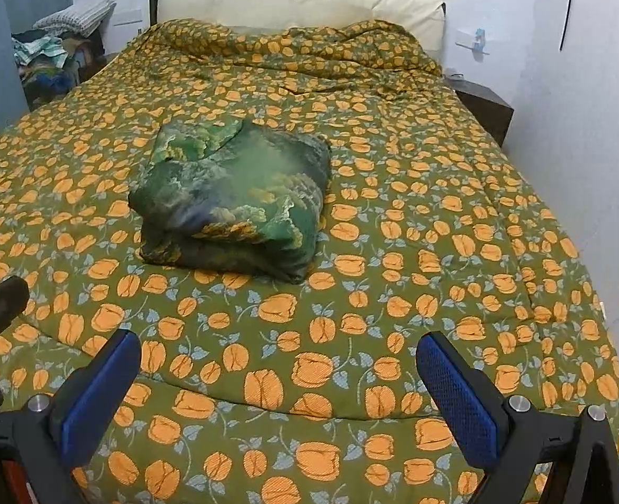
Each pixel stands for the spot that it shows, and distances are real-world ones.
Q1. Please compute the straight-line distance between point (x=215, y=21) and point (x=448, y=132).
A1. about 136.9 cm

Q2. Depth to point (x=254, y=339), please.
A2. about 39.8 cm

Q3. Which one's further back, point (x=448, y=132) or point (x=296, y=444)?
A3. point (x=448, y=132)

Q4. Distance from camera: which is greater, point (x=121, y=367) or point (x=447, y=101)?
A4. point (x=447, y=101)

